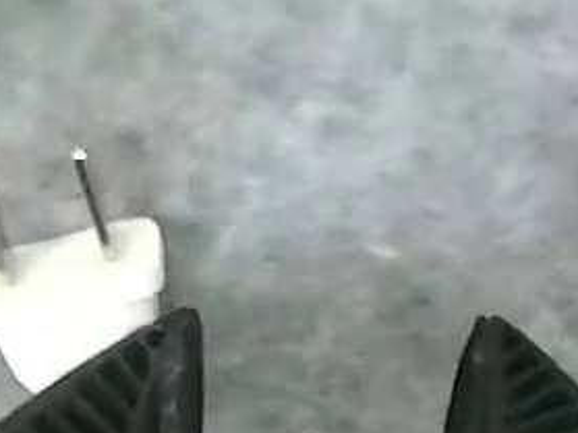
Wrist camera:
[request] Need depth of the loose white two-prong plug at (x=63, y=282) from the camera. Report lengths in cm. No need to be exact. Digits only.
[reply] 12
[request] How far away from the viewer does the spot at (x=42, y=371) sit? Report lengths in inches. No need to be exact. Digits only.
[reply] 5
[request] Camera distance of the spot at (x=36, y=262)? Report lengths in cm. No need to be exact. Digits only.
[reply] 12
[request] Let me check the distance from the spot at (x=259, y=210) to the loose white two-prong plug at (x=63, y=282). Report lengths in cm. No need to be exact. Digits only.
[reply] 3
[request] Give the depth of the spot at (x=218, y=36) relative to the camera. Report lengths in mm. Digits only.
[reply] 112
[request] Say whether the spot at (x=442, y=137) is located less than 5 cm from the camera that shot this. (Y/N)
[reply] N
